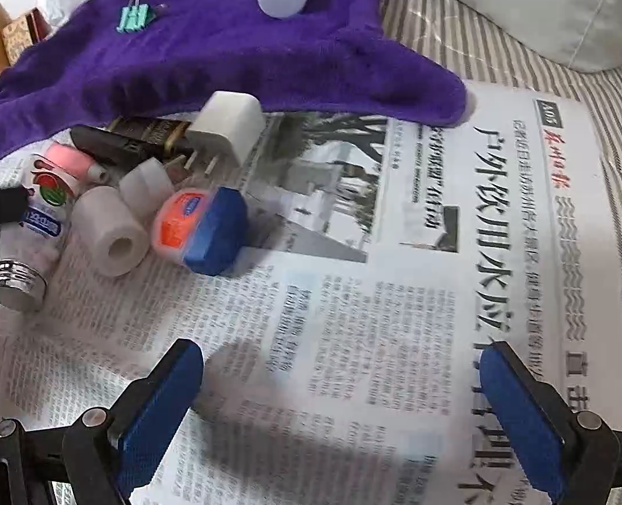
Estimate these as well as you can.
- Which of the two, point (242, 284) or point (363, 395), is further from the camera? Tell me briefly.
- Point (242, 284) is more distant.
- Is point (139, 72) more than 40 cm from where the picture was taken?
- No.
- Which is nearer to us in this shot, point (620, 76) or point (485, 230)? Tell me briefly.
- The nearer one is point (485, 230).
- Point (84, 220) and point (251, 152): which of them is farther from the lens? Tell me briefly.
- Point (251, 152), by depth.
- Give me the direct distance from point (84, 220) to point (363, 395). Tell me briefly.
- It comes to 13.5 cm.
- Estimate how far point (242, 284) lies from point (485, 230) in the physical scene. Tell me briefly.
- About 10.1 cm, straight-line.
